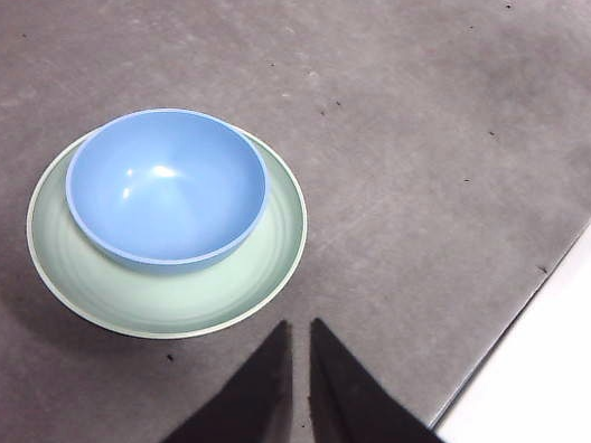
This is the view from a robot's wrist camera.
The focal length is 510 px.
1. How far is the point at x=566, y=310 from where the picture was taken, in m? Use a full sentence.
The range from the camera to the point at x=566, y=310 is 0.424 m.
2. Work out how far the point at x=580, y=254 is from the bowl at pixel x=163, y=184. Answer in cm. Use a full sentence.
The Euclidean distance from the point at x=580, y=254 to the bowl at pixel x=163, y=184 measures 37.1 cm.
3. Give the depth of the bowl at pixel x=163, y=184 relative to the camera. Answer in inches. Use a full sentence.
The camera sees the bowl at pixel x=163, y=184 at a depth of 15.6 in.
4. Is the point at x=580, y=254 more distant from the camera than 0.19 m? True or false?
True.
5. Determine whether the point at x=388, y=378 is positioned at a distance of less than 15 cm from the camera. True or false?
False.
